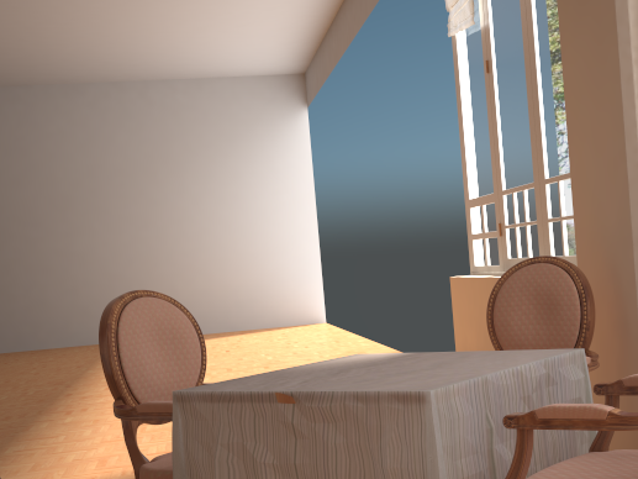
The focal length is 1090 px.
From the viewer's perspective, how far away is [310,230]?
1772cm

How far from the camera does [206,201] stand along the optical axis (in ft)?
57.6

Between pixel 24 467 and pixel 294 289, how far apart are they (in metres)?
11.6

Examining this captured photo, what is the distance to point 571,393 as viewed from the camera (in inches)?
110

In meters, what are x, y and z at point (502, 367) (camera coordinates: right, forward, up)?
(0.45, 2.63, -0.31)

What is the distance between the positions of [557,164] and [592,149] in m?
1.94

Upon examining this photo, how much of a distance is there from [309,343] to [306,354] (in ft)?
5.30

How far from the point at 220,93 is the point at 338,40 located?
14.2 feet

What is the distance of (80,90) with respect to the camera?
1741 cm

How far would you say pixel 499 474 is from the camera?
2.49 m

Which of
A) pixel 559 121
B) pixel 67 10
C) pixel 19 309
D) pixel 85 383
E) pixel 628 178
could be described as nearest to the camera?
pixel 628 178

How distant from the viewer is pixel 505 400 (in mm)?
2535

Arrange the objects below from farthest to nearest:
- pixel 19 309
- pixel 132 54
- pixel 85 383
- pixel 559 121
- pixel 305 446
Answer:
pixel 19 309 → pixel 132 54 → pixel 85 383 → pixel 559 121 → pixel 305 446

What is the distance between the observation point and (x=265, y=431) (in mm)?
2599

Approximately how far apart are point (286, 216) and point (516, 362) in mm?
15012

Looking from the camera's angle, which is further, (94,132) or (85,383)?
(94,132)

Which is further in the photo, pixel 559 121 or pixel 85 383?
pixel 85 383

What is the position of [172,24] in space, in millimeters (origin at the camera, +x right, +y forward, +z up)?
(-1754, 13733, 2599)

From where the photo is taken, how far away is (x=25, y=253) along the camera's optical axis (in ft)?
56.6

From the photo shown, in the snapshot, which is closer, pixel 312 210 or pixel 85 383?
pixel 85 383

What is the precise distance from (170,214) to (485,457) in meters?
15.3

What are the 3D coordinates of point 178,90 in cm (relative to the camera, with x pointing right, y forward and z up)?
(-216, 1756, 230)

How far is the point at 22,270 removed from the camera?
56.5 feet
